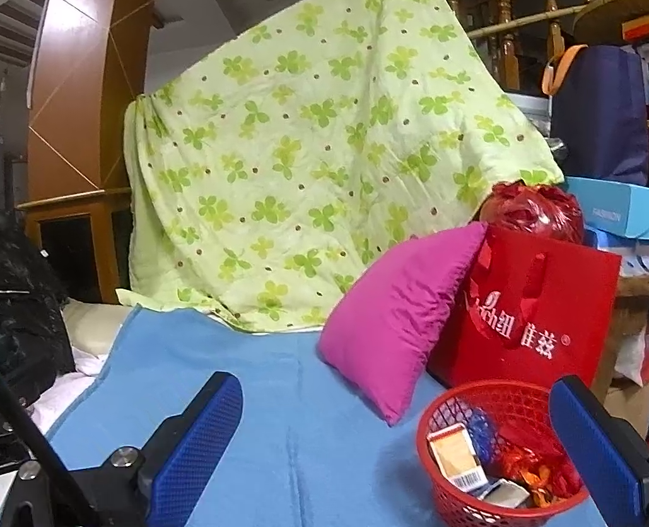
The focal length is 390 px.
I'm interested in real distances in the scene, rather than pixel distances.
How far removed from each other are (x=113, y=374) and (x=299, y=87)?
1.102m

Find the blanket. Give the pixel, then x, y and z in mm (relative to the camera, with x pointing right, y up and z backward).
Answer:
[273,455], at (-93, -308, -573)

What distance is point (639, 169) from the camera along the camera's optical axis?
0.674 meters

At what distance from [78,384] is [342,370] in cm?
66.9

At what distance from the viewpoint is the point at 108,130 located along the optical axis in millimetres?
1181

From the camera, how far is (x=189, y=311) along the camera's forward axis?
1.047 metres

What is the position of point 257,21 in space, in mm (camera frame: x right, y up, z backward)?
(-910, 2802, -3879)

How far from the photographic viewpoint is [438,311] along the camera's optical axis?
0.662 metres

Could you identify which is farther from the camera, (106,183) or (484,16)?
(484,16)

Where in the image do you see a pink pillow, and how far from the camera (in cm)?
(404, 315), 67.5 cm

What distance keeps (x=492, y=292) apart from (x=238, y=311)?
82.7 centimetres

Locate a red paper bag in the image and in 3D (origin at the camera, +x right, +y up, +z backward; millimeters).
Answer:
[531, 322], at (312, -92, -526)

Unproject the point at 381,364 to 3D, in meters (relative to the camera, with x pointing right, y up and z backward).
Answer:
(0.099, -0.180, -0.671)

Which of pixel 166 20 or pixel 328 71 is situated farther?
pixel 166 20

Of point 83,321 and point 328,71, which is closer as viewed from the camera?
point 83,321

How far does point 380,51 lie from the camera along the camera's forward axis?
1148mm

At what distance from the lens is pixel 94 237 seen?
119.8cm

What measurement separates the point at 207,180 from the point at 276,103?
0.369 m

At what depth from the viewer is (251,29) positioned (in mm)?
1288

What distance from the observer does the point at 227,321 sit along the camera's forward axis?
1121 millimetres
